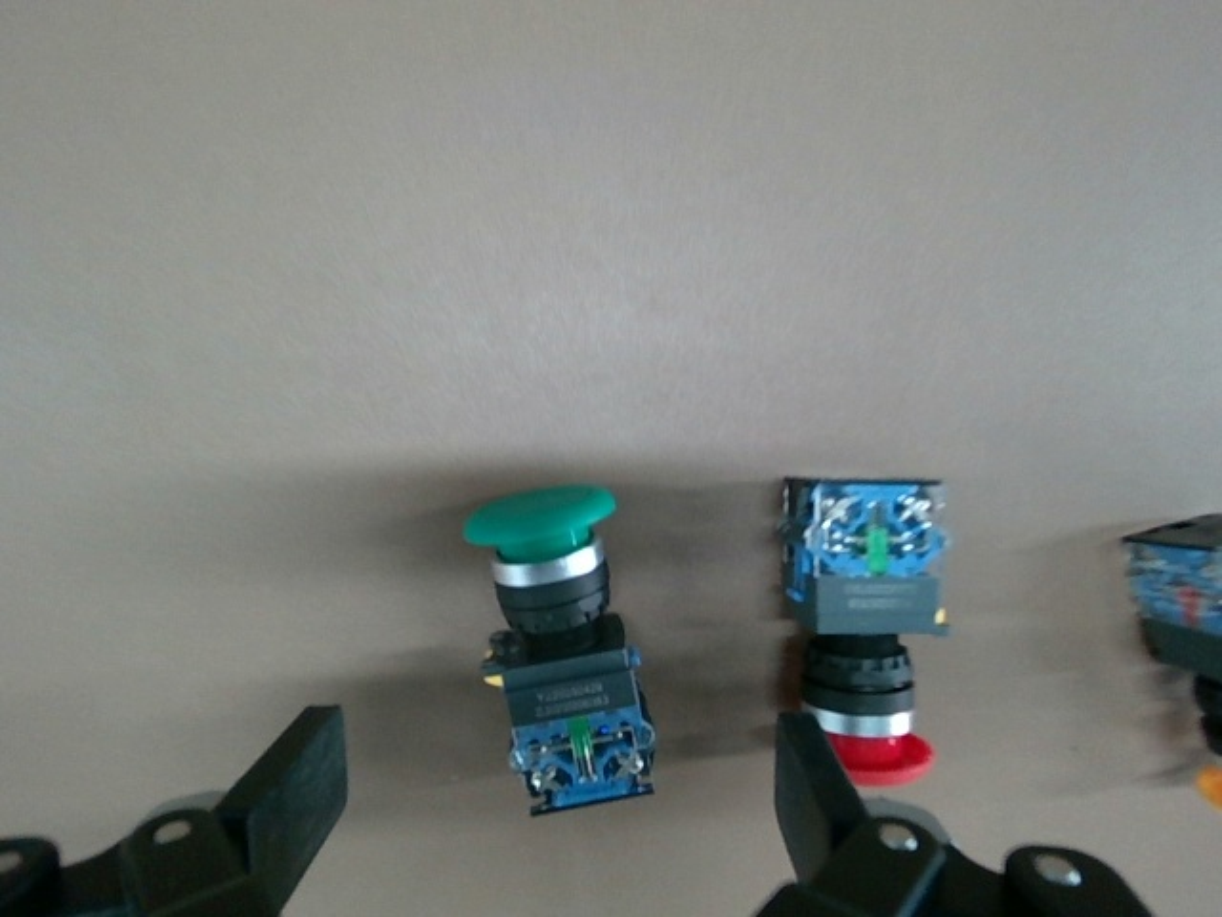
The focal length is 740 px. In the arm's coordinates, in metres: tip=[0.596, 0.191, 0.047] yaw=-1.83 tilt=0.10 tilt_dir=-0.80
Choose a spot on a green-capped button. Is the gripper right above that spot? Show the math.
Green-capped button: at (556, 640)
Going straight down, the gripper lands at: (567, 695)
Gap right in the picture ~ -0.003 m
Gap up in the picture ~ 0.013 m
Picture right, in the arm's axes = (cos(yaw), sin(yaw)) = (cos(-1.83), sin(-1.83)) = (-0.256, -0.967)
Picture up, in the arm's axes = (-sin(yaw), cos(yaw)) = (0.967, -0.256)
Move = gap right * picture right + gap up * picture up = -0.003 * (-0.256, -0.967) + 0.013 * (0.967, -0.256) = (0.013, 0.000) m
New position = tip + move = (0.596, 0.191) + (0.013, 0.000) = (0.609, 0.191) m
Length of the move = sqrt(0.013**2 + 0.000**2) = 0.013 m
Lined up (within 0.02 m)? 0.013 < 0.02, so yes
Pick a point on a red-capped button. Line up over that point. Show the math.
Red-capped button: at (863, 652)
Going straight down, the gripper lands at: (567, 695)
Gap right in the picture ~ 0.078 m
Gap up in the picture ~ 0.007 m
Picture right, in the arm's axes = (cos(yaw), sin(yaw)) = (cos(-1.83), sin(-1.83)) = (-0.256, -0.967)
Picture up, in the arm's axes = (-sin(yaw), cos(yaw)) = (0.967, -0.256)
Move = gap right * picture right + gap up * picture up = 0.078 * (-0.256, -0.967) + 0.007 * (0.967, -0.256) = (-0.013, -0.077) m
New position = tip + move = (0.596, 0.191) + (-0.013, -0.077) = (0.583, 0.114) m
Length of the move = sqrt((-0.013)**2 + (-0.077)**2) = 0.078 m
Lined up before moving (within 0.02 m)? 0.078 >= 0.02, so no
